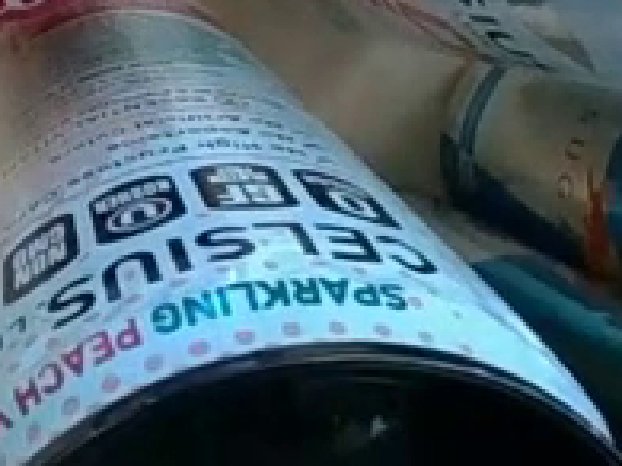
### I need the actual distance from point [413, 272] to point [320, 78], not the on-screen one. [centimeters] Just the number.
15.6

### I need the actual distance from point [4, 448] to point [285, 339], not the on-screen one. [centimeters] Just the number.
2.0

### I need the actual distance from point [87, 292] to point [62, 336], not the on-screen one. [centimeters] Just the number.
0.5

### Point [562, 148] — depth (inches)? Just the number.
7.9

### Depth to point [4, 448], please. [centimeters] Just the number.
6.9

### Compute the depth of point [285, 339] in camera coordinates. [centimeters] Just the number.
7.2

